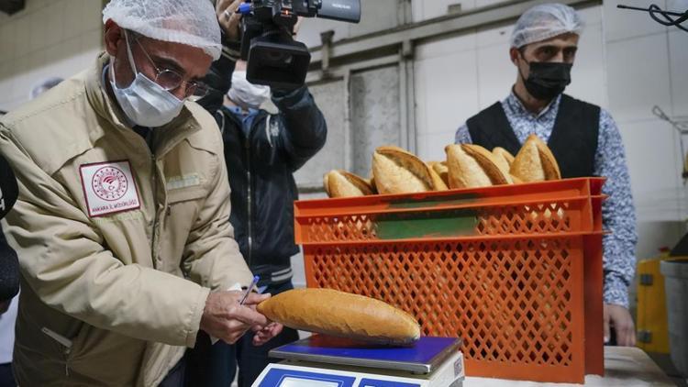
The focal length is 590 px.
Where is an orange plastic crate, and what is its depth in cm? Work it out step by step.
Location: (476, 269)
Endpoints: (294, 219), (600, 302)
Size in pixels = sqrt((600 - 294)**2 + (302 - 219)**2) = 317 px
Physical size ~ 50.9 cm
Distance = focal length * physical size / size in pixels = 590 * 50.9 / 317 = 94.7 cm
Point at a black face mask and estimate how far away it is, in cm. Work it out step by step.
Location: (547, 79)
Endpoints: (526, 86), (570, 71)
Size in pixels = sqrt((570 - 526)**2 + (86 - 71)**2) = 46 px
Physical size ~ 12.3 cm
Distance = focal length * physical size / size in pixels = 590 * 12.3 / 46 = 157.8 cm
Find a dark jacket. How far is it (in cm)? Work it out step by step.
Location: (266, 169)
Endpoints: (233, 62), (266, 282)
Size in pixels = sqrt((266 - 233)**2 + (282 - 62)**2) = 222 px
Physical size ~ 62.2 cm
Distance = focal length * physical size / size in pixels = 590 * 62.2 / 222 = 165.3 cm
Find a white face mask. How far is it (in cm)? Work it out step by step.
Location: (145, 98)
Endpoints: (112, 60), (168, 122)
Size in pixels = sqrt((168 - 112)**2 + (122 - 60)**2) = 84 px
Physical size ~ 16.0 cm
Distance = focal length * physical size / size in pixels = 590 * 16.0 / 84 = 112.4 cm
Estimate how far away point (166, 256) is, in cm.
121.0
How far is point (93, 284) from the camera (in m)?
0.981
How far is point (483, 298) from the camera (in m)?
0.944
